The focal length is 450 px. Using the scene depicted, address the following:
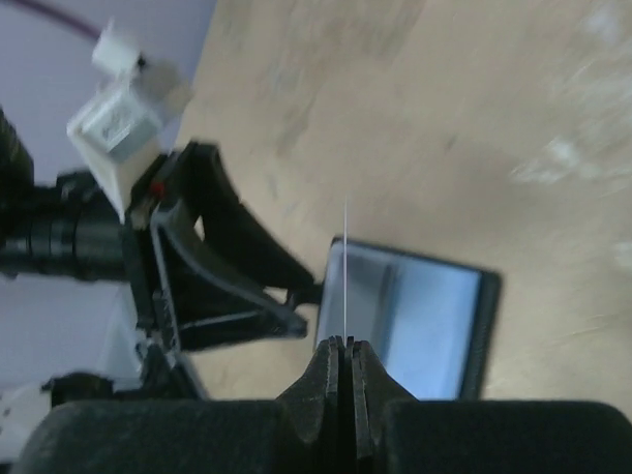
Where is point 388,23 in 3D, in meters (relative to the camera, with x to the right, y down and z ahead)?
(0.060, -0.174, 0.364)

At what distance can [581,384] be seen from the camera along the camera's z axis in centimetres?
22.2

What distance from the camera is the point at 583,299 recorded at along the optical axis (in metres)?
0.226

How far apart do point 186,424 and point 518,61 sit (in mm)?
299

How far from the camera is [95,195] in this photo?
0.255 meters

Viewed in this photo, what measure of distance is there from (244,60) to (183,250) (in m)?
0.379

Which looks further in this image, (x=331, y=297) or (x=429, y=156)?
(x=331, y=297)

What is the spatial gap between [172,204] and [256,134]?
28.7 centimetres

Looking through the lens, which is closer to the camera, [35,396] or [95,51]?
[95,51]

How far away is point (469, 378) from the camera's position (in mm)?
267

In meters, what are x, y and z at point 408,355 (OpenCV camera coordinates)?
(0.063, 0.081, 0.300)

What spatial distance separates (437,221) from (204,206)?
15.6 cm

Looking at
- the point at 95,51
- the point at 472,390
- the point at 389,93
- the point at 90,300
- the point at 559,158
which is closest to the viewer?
the point at 95,51

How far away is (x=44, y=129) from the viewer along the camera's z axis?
0.641 meters

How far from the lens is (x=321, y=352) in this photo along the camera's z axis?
121 mm

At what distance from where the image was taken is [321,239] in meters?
0.400

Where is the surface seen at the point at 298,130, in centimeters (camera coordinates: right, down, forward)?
(-1.6, -10.4, 44.5)

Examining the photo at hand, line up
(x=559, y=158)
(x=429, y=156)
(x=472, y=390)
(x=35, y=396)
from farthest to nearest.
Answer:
(x=35, y=396), (x=429, y=156), (x=472, y=390), (x=559, y=158)

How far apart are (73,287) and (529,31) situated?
772 mm

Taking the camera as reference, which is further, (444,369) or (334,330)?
(334,330)

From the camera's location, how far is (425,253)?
311mm

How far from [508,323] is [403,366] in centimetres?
8.0

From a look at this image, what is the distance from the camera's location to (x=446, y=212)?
301 millimetres
